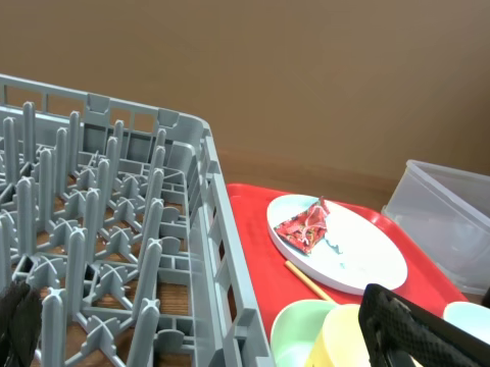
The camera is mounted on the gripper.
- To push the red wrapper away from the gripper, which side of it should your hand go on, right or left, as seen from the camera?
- left
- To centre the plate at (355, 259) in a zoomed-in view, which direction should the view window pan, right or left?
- right
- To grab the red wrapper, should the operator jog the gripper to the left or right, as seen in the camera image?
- right
